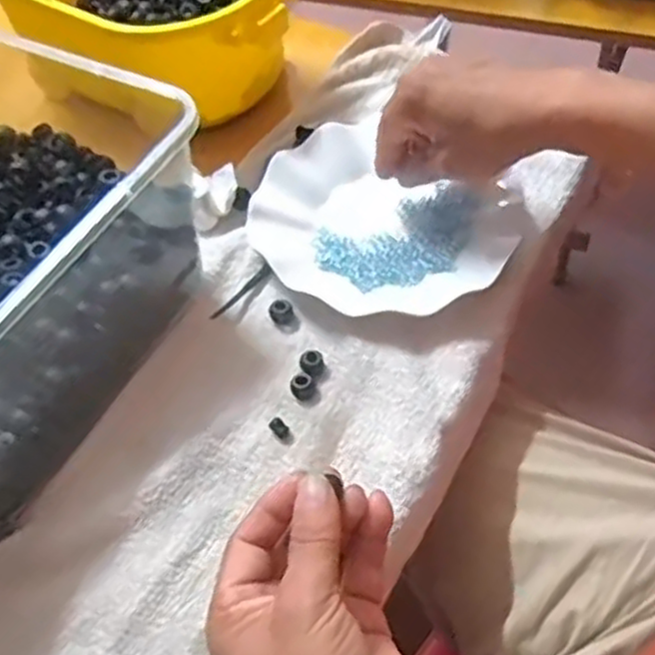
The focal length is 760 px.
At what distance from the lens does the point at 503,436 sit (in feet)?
1.734

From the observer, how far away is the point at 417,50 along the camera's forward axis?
661 mm

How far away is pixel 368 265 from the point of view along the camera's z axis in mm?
518

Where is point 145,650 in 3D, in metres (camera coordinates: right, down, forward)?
(-0.091, 0.165, 0.393)

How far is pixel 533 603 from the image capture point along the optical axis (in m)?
0.460

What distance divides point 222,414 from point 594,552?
0.805 ft

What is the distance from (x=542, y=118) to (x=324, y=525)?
10.51 inches

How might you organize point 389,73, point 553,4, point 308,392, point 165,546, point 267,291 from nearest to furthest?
point 165,546 < point 308,392 < point 267,291 < point 389,73 < point 553,4

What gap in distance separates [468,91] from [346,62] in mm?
237

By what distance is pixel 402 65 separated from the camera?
2.147ft

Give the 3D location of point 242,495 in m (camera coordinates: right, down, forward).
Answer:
(-0.047, 0.097, 0.437)

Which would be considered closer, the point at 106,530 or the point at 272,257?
the point at 106,530

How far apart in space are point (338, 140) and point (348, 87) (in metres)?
0.087

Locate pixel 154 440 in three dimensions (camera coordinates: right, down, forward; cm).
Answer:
(-10.0, 6.8, 46.0)

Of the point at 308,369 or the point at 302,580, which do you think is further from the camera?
the point at 308,369

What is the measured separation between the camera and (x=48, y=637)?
40.2 centimetres

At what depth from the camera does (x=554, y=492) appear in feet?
1.559

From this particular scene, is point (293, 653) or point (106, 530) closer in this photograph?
point (293, 653)

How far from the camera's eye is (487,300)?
0.499 meters

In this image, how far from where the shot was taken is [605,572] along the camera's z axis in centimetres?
44.4

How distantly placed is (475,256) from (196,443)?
217mm

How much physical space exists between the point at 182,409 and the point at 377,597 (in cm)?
17.6

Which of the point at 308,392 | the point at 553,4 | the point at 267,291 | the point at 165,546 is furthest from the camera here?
the point at 553,4
